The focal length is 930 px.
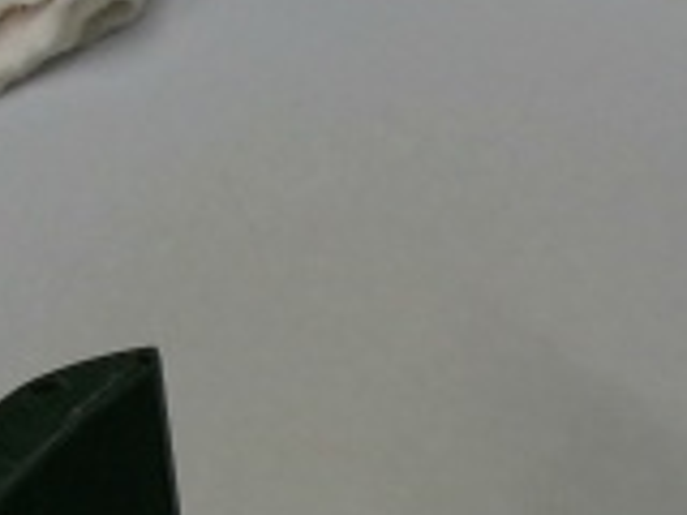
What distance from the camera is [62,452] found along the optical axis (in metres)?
0.078

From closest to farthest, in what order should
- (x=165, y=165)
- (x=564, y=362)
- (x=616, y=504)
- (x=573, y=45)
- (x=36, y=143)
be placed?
(x=616, y=504), (x=564, y=362), (x=573, y=45), (x=165, y=165), (x=36, y=143)

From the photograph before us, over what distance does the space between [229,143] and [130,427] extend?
0.166 meters

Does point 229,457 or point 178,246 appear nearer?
point 229,457

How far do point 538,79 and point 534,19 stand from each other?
0.023 meters

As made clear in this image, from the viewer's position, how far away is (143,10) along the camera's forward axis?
300 mm

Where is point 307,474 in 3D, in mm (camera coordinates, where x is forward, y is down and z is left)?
(177, 41, 6)

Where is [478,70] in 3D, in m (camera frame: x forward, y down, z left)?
(0.232, -0.046, -0.034)

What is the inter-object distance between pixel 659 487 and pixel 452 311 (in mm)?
57

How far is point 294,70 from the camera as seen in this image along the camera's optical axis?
25.8 centimetres

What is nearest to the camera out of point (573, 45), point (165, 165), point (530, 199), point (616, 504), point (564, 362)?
point (616, 504)

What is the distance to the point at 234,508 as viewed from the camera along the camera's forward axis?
0.584ft

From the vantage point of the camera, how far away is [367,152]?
22.7 cm

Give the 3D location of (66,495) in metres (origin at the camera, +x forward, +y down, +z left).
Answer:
(0.078, 0.019, 0.021)

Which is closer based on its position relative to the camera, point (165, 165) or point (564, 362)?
point (564, 362)

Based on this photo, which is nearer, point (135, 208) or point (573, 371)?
point (573, 371)

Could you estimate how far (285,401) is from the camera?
19.0 centimetres

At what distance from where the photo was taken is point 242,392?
19.5cm

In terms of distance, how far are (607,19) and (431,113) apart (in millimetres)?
51

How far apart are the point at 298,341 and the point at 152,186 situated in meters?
0.070

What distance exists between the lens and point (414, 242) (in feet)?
0.670

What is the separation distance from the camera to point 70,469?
0.259 ft

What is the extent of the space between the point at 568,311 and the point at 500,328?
0.014 meters
